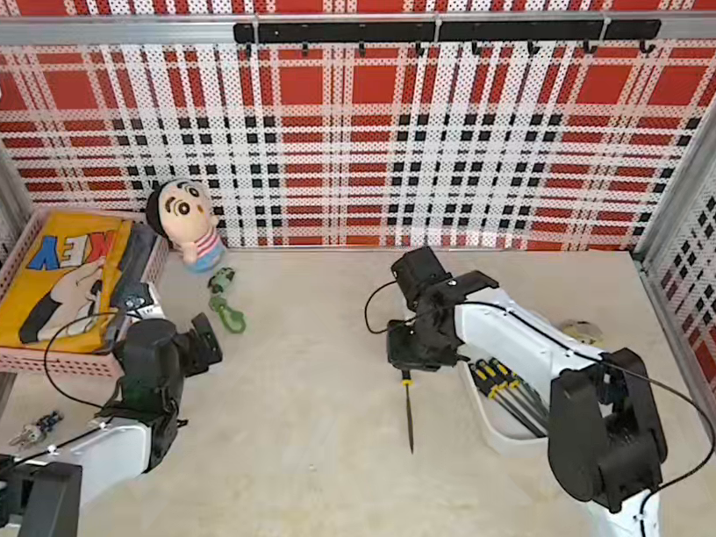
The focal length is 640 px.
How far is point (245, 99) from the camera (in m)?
1.03
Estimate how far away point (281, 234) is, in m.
1.28
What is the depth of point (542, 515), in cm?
92.0
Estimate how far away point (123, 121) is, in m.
1.07
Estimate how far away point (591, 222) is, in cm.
123.3
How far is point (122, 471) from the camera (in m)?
0.64
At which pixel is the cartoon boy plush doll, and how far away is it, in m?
(185, 212), 1.103 m
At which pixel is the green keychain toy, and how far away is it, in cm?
(234, 320), 114.0 cm
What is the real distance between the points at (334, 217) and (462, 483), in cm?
56.6
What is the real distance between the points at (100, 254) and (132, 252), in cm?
5.6
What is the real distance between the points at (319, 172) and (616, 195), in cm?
55.1
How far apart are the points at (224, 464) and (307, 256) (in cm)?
47.4
